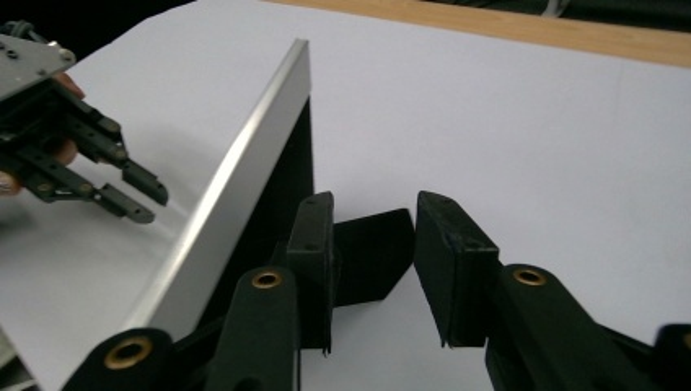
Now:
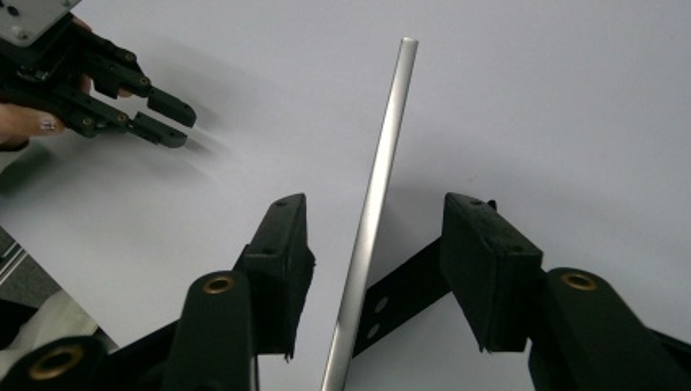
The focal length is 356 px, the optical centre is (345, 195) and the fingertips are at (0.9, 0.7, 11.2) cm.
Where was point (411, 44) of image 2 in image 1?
[301, 42]
